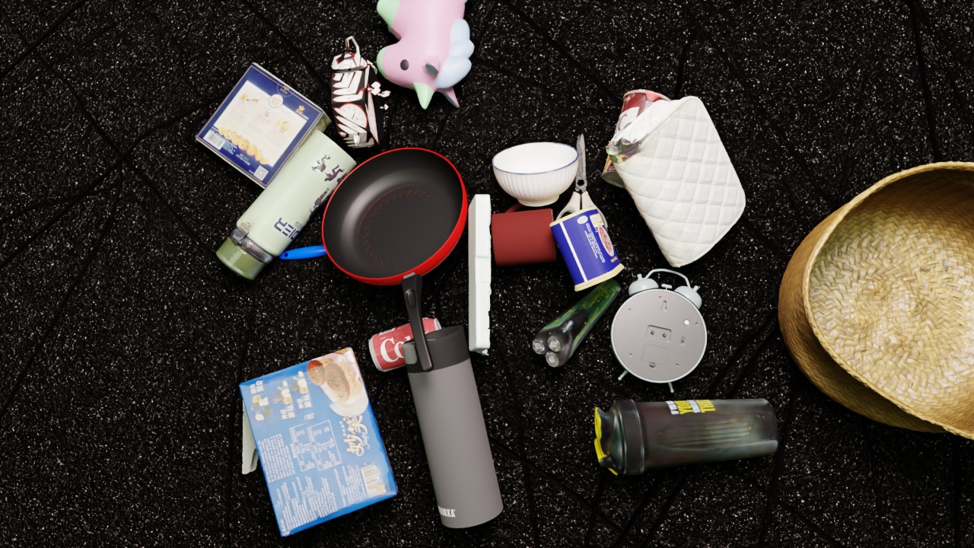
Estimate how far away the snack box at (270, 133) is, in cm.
104.4
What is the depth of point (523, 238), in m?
0.933
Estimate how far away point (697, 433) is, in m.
0.843
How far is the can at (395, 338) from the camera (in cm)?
96.3
